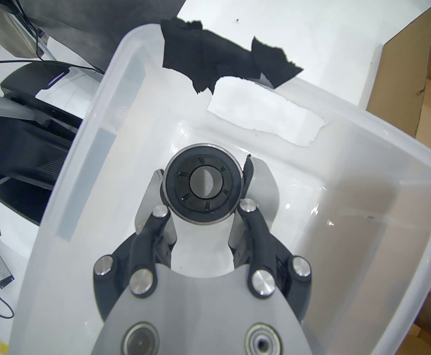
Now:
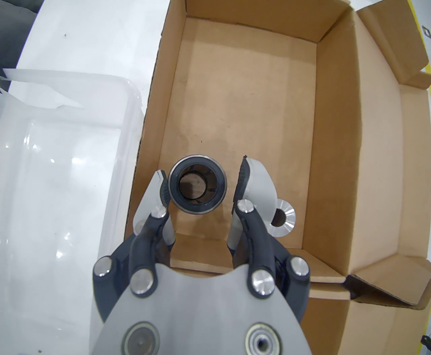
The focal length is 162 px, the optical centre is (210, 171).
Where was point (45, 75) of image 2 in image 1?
[357, 117]
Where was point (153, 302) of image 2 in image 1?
on the gripper
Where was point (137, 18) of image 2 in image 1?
[329, 30]
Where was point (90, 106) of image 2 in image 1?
[317, 149]
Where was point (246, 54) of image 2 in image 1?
out of view
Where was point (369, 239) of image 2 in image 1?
out of view
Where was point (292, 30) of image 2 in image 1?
out of view
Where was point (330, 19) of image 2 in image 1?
out of view
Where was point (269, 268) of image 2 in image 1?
on the gripper
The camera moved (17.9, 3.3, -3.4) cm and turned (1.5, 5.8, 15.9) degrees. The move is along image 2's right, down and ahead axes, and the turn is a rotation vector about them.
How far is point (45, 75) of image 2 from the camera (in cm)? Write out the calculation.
In image 1: (357, 117)
Lens distortion: too large to triangulate
Estimated depth ≈ 11.3 cm
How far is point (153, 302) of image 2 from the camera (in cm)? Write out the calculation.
In image 1: it moves with the camera, so can't triangulate
Estimated depth ≈ 5.2 cm
